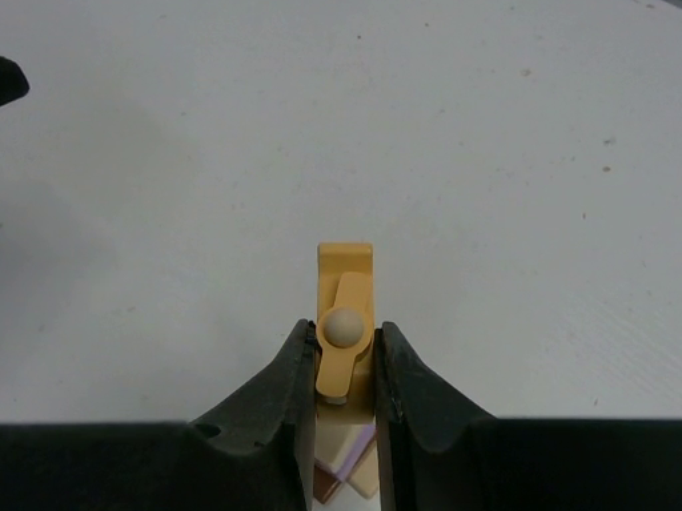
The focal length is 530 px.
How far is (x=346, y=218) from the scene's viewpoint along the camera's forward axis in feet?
1.171

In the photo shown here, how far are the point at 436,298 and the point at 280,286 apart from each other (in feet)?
0.324

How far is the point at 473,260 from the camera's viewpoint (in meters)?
0.339

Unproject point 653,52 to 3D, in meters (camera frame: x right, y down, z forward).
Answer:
(0.257, -0.167, 0.419)

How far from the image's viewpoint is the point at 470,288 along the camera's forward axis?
330mm

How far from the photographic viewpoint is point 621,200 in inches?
13.95

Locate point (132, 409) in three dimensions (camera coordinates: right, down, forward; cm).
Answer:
(-11.9, 8.8, 30.2)

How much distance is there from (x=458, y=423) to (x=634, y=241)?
317 mm

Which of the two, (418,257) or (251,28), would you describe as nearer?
(418,257)

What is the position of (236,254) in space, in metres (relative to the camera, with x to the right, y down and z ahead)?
(-0.069, 0.000, 0.347)

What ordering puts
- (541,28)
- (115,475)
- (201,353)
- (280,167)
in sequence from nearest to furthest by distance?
(115,475), (201,353), (280,167), (541,28)

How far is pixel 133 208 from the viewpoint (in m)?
0.367

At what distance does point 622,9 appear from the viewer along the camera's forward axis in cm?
44.5

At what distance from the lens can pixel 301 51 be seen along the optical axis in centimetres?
43.5

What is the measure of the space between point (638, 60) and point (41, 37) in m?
0.505

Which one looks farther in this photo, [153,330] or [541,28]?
[541,28]

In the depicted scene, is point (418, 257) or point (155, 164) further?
point (155, 164)

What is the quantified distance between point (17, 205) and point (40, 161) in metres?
0.039

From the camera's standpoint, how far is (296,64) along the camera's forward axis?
42.7cm

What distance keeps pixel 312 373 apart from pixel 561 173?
31.5cm

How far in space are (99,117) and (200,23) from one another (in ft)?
0.411

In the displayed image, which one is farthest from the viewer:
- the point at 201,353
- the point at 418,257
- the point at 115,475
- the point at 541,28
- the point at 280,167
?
the point at 541,28

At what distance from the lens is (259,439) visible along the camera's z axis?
7.1 centimetres
